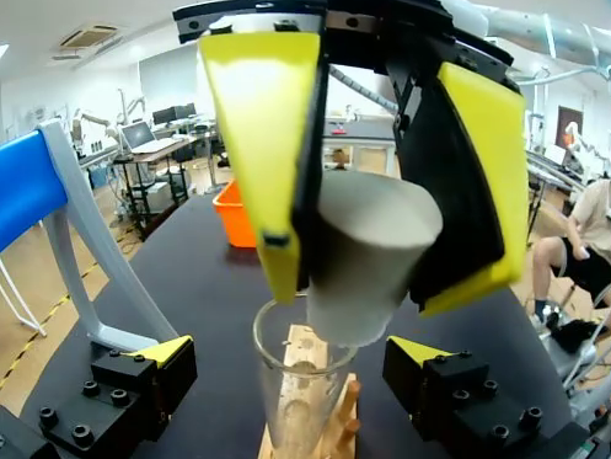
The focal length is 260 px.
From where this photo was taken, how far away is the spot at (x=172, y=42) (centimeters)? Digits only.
361.2
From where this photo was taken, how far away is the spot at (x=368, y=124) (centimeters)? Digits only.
224.4
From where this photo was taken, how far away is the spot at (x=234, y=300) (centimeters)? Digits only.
33.6
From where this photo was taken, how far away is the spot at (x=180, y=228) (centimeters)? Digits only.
51.5
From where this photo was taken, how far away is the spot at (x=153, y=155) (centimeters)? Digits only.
158.3
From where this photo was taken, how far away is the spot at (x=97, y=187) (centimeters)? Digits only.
359.0
